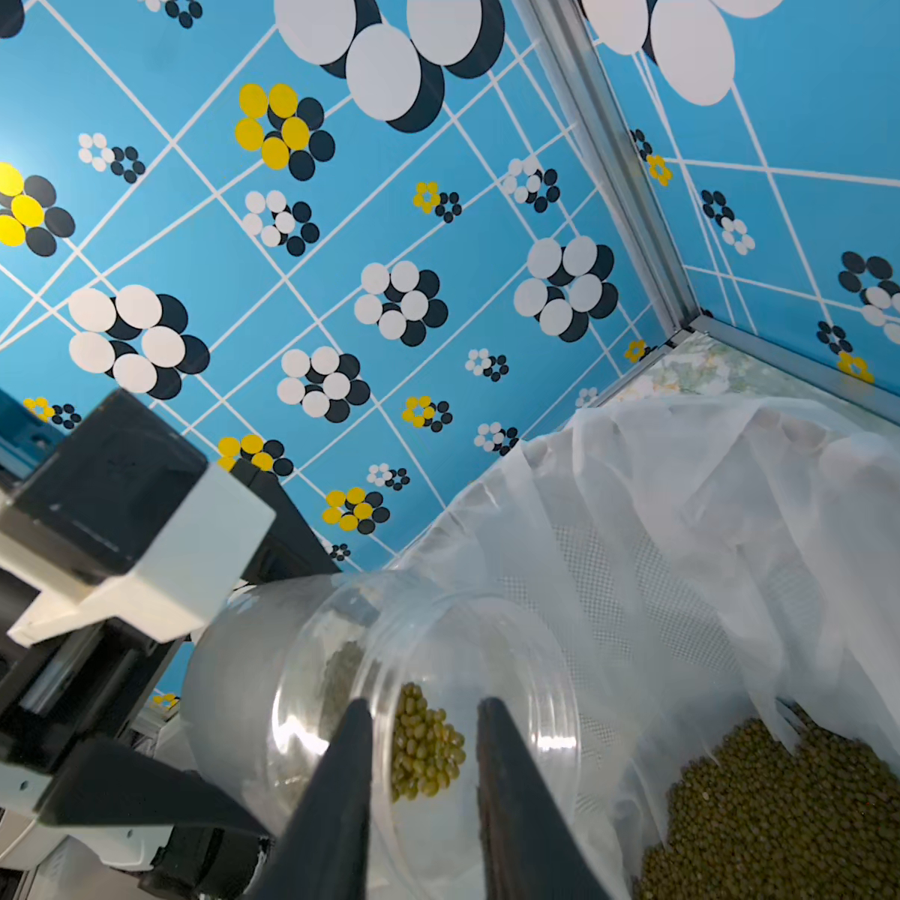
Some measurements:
fingertips—the white bag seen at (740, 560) distance?
It measures 22.0 cm.
